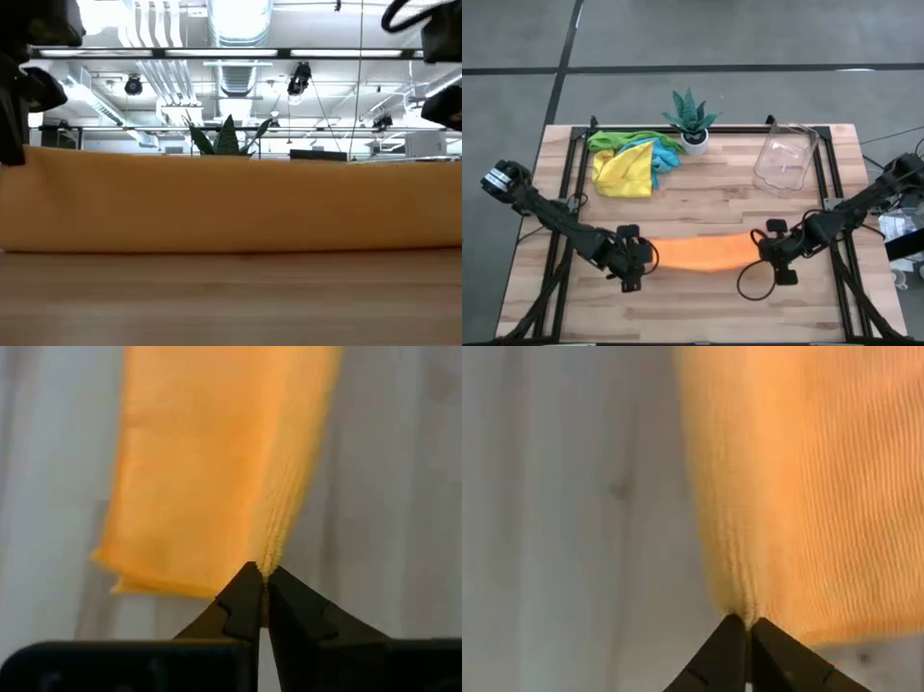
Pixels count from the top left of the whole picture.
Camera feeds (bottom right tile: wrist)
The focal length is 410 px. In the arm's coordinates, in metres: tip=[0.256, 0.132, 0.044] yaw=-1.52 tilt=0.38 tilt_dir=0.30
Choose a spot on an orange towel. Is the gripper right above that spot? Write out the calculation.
Orange towel: pixel (846, 488)
Spot straight below the gripper: (757, 610)
Offset right in the image ≈ 0.034 m
Offset up in the image ≈ 0.048 m
Image right, in the arm's axes = (cos(yaw), sin(yaw)) = (cos(-1.52), sin(-1.52)) = (0.051, -0.999)
Image up, in the arm's axes = (-sin(yaw), cos(yaw)) = (0.999, 0.051)
Move = offset right × image right + offset up × image up = 0.034 × (0.051, -0.999) + 0.048 × (0.999, 0.051) = (0.050, -0.032) m
Goal = tip + move = (0.256, 0.132) + (0.050, -0.032) = (0.306, 0.100) m
Distance to move = √(0.050² + (-0.032)²) = 0.059 m
Lined up (within 0.02 m)? 0.059 ≥ 0.02, so no
